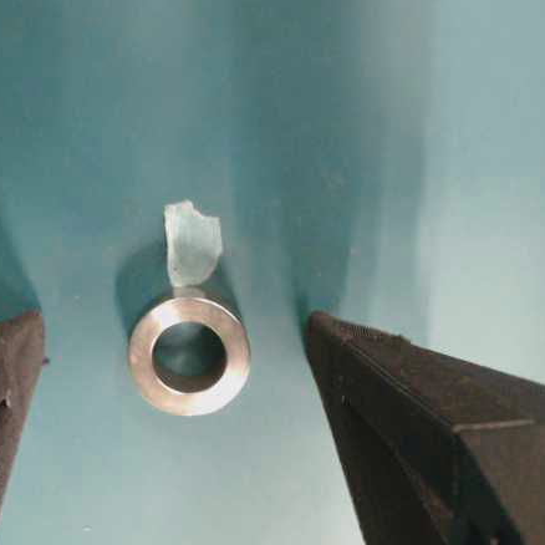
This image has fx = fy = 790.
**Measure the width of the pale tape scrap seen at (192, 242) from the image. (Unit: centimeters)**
1.1 cm

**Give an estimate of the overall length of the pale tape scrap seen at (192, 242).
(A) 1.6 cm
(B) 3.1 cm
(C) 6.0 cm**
(A) 1.6 cm

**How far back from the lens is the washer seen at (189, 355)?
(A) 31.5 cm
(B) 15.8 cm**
(B) 15.8 cm

